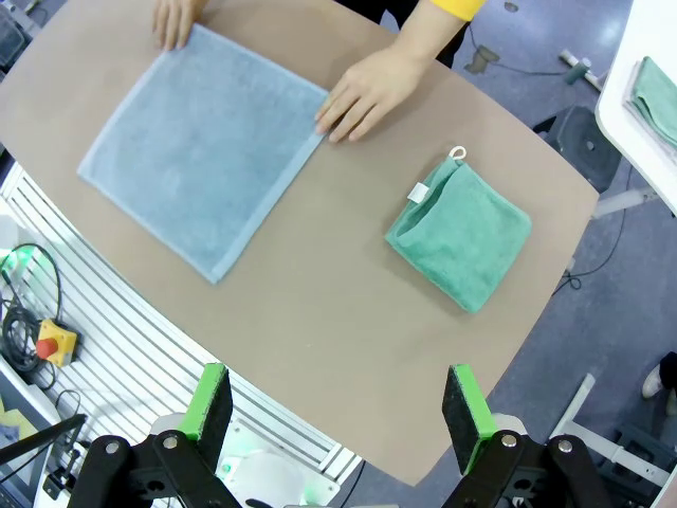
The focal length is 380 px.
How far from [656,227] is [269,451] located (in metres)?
2.03

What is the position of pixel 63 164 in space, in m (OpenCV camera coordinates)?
(-0.502, -0.176, 0.551)

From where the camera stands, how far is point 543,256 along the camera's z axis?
1.849 ft

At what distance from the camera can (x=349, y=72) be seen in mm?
494

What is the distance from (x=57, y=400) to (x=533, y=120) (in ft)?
6.52

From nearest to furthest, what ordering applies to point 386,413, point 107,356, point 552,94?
point 386,413 < point 107,356 < point 552,94

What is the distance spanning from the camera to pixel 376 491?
137.7 centimetres

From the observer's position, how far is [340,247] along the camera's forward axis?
555 mm

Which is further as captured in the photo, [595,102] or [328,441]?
[595,102]

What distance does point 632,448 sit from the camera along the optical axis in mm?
1277

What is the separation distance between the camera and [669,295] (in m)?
1.47

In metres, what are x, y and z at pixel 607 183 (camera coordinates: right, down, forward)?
(0.905, -0.265, 1.058)

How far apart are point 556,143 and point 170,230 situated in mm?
1136

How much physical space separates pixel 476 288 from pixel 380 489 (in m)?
1.24

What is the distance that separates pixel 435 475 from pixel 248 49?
62.67 inches

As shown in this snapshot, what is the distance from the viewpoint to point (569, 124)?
3.489 feet

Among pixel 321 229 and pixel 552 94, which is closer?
pixel 321 229

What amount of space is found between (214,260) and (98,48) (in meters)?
0.52

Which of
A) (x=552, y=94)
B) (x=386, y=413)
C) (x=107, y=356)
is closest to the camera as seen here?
(x=386, y=413)

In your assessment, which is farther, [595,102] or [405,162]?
[595,102]

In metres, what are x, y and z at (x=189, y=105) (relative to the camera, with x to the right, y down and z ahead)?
(-0.250, -0.259, 0.565)

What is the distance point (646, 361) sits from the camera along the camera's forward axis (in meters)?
1.43

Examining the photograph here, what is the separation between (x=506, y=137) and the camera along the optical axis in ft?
1.90
